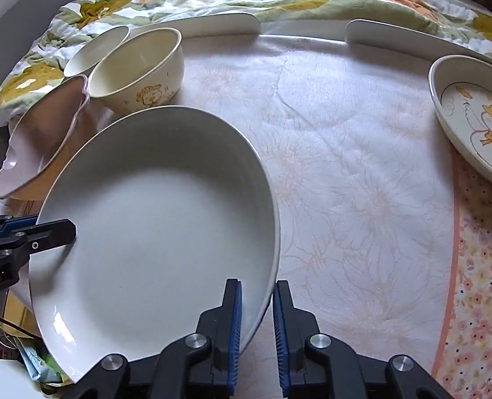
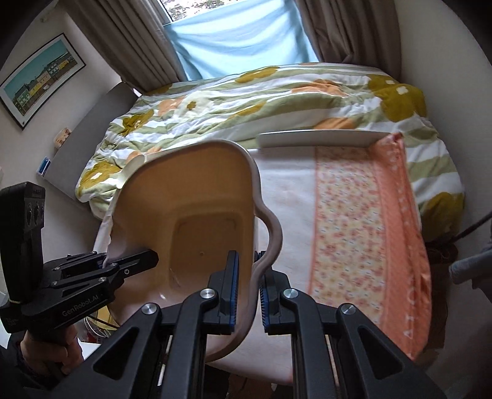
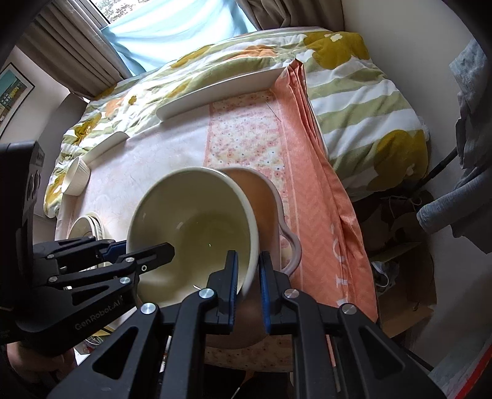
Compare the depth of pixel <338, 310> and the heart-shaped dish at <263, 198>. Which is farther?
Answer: Of pixel <338, 310> and the heart-shaped dish at <263, 198>, the one farther from the camera is the heart-shaped dish at <263, 198>.
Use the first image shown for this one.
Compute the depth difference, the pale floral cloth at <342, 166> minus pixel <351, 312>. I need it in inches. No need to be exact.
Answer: With pixel <351, 312> set to zero depth, the pale floral cloth at <342, 166> sits at 2 inches.
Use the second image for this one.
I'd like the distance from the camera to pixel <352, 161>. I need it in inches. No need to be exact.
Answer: From the lens, pixel <352, 161> is about 11 inches away.
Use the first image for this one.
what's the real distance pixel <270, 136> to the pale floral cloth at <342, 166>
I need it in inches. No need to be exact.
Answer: The estimated distance from the pale floral cloth at <342, 166> to pixel <270, 136> is 3 inches.
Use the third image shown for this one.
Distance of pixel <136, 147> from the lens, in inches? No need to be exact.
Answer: Measured from the camera, pixel <136, 147> is 13 inches away.
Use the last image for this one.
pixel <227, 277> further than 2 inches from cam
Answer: Yep
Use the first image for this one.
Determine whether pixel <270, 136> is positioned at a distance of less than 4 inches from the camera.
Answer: Nope
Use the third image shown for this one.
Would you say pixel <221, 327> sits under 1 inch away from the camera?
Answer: Nope
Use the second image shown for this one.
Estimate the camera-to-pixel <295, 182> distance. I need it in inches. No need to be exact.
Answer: Pixel <295, 182> lies at roughly 12 inches from the camera.
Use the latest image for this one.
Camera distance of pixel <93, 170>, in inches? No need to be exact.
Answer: Relative to the camera, pixel <93, 170> sits at a depth of 15 inches.
